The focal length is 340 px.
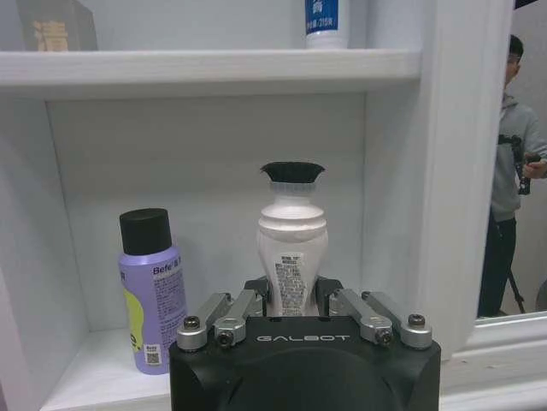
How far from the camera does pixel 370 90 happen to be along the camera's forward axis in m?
0.274

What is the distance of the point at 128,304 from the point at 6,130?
0.449 ft

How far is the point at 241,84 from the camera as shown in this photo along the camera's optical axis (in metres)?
0.207

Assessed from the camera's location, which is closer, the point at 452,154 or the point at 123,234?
the point at 452,154

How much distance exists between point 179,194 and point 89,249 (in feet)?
0.304

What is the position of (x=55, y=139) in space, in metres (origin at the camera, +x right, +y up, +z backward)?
(-0.175, 0.056, -0.266)

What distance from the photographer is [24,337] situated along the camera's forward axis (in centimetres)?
21.1

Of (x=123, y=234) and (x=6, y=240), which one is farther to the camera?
(x=123, y=234)

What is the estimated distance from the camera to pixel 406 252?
0.244 m

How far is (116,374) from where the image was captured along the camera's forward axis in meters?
0.255

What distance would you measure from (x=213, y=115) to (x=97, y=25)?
10.4 centimetres

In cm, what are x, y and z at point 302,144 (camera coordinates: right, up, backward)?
(2.5, 5.9, -30.2)

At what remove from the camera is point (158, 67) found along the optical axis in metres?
0.188

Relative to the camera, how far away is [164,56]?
187 mm

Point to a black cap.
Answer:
(293,173)

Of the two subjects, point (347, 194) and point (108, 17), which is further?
point (347, 194)

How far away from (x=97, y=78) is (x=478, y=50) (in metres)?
0.217

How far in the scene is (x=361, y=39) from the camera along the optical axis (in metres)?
0.276
